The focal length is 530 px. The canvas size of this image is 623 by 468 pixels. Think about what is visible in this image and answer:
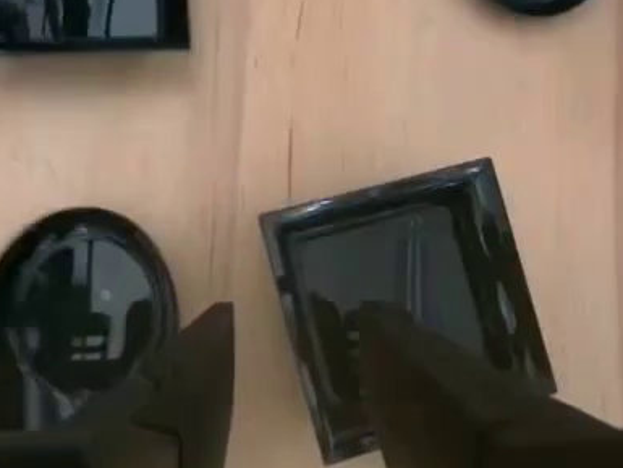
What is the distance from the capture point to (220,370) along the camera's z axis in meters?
0.08

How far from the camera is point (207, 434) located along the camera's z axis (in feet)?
0.24

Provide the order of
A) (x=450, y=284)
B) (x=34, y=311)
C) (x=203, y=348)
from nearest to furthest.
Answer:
(x=203, y=348), (x=34, y=311), (x=450, y=284)

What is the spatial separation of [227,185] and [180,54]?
0.129 feet

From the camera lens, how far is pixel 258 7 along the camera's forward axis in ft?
0.49

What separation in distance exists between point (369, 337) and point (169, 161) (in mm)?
75

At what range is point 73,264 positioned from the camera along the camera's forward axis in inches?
5.05

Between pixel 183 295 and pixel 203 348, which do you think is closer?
pixel 203 348

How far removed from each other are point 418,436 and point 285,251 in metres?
0.06

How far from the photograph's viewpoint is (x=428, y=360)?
3.16 inches

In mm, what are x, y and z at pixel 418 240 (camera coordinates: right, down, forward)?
(28, 2, 145)

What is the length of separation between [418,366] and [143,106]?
4.04 inches

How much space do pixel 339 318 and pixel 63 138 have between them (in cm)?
8.7

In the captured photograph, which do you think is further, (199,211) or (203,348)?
(199,211)

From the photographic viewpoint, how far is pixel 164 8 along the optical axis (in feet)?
0.44

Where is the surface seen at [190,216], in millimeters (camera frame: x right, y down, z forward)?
(-33, -5, 141)

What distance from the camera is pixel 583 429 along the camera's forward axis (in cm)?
6.2

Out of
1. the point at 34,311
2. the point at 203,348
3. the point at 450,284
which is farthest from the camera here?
the point at 450,284

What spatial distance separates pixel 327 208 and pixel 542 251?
2.69 inches

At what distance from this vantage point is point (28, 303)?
125mm

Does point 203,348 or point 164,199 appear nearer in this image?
point 203,348

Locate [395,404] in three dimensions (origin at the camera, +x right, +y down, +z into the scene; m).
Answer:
(0.014, 0.028, 0.088)

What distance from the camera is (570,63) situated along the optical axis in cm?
16.7
